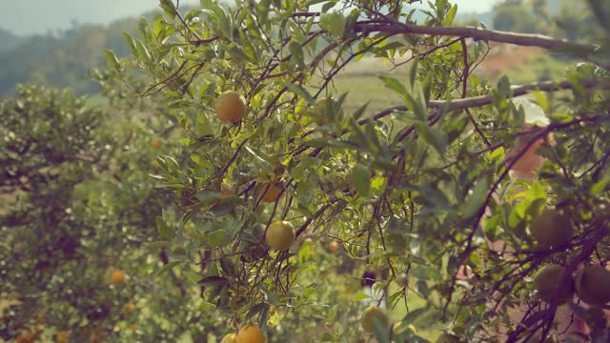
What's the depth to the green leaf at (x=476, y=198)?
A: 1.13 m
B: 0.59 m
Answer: A
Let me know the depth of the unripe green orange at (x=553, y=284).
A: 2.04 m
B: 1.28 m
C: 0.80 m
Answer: B
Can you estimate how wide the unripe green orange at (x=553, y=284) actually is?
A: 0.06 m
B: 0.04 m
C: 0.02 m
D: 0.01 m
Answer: A
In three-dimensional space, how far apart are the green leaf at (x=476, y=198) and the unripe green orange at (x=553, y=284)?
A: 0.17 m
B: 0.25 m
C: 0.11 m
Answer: B
